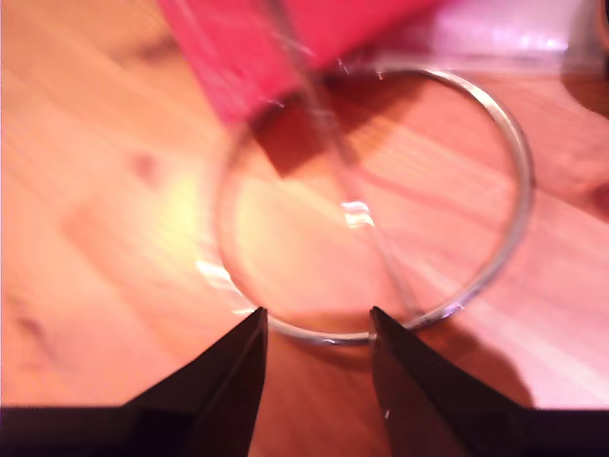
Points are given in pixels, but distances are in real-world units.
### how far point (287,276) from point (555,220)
The 3D distance between point (287,276) and point (555,220) comes to 10.2 cm.

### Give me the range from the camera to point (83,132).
In this image, the depth of point (83,132) is roughly 25.4 cm.

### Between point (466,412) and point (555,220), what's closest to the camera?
Comparing how far point (466,412) and point (555,220) are from the camera, the nearer is point (466,412).

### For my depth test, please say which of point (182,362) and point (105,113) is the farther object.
Comparing point (105,113) and point (182,362), the more distant object is point (105,113).

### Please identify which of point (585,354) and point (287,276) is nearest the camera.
For point (585,354) versus point (287,276), closer to the camera is point (585,354).

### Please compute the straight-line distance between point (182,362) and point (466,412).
The direct distance between point (182,362) and point (466,412) works out to 13.1 cm.

